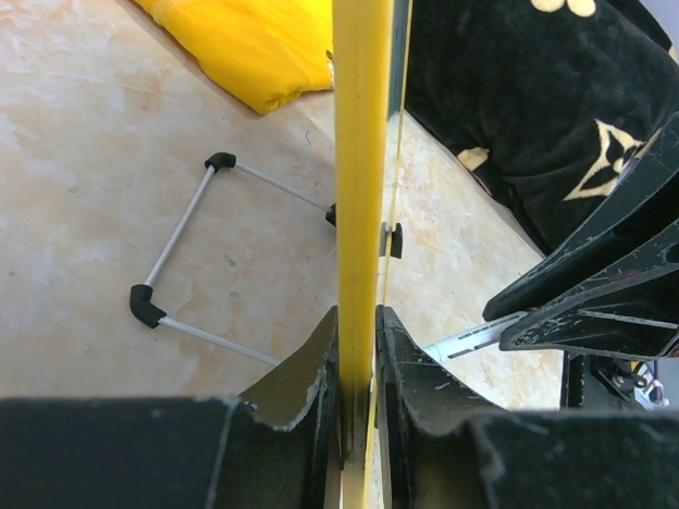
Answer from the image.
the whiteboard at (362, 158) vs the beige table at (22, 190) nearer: The whiteboard
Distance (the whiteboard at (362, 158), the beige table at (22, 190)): 258 millimeters
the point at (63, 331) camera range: 231 millimeters
